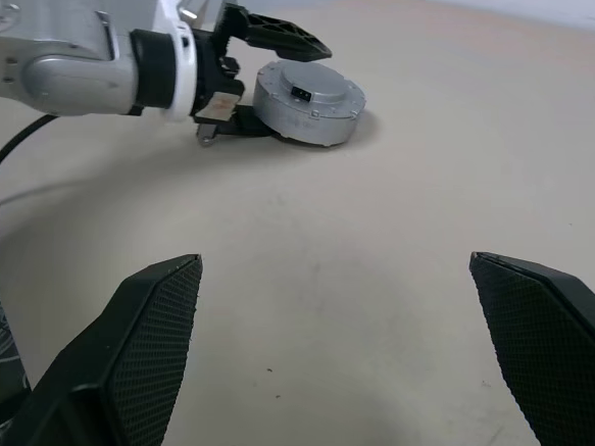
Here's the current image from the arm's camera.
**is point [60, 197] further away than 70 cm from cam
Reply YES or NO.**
NO

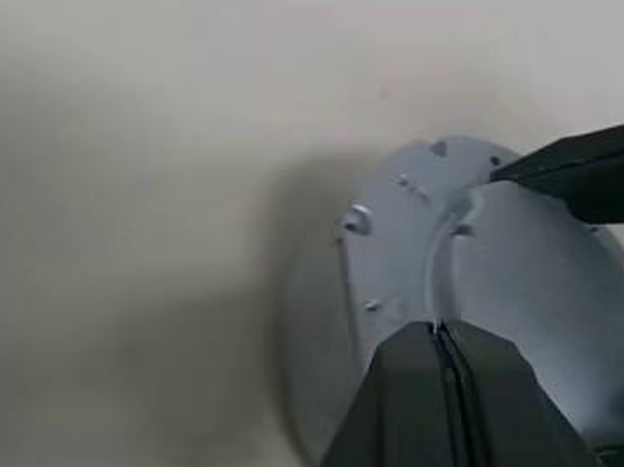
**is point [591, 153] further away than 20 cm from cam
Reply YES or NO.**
NO

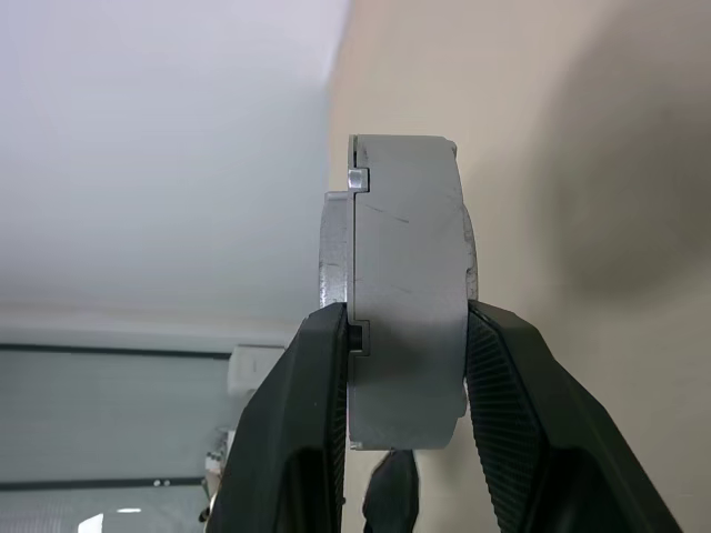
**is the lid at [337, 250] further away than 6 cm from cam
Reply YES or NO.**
YES

